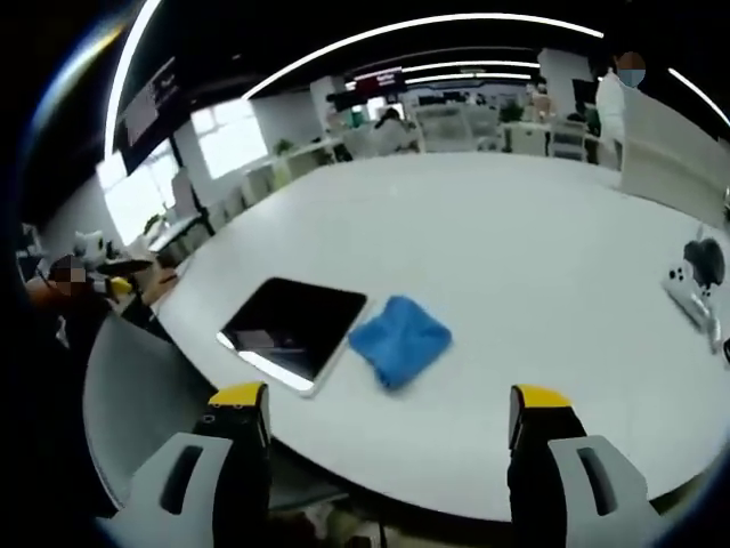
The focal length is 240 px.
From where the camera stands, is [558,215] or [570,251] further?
[558,215]

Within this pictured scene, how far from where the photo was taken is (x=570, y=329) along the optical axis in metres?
0.21

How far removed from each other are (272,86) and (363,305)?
6.71 m

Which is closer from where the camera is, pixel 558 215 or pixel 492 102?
pixel 558 215

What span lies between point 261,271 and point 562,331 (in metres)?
0.54

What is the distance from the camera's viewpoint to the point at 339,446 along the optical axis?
18.6 centimetres

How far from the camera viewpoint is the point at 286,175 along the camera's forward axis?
3.80 metres

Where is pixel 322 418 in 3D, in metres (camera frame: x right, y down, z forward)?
(-0.058, 0.142, 0.213)

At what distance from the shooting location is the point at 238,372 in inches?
10.87

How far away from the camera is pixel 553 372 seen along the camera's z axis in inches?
7.36

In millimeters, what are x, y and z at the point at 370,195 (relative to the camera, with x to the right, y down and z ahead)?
(-25, -251, 693)

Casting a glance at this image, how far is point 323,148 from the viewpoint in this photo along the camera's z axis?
14.295ft

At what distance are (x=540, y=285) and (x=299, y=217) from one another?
2.132ft

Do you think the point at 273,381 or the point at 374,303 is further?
the point at 374,303

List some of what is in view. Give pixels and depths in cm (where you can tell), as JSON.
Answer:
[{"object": "blue cleaning cloth", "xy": [399, 339], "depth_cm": 25.8}, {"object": "dark mirror", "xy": [294, 328]}, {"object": "white worktop", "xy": [548, 240], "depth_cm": 34.9}]

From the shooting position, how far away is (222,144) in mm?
3792

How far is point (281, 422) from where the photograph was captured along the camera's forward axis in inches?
8.36

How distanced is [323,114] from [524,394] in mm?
7249
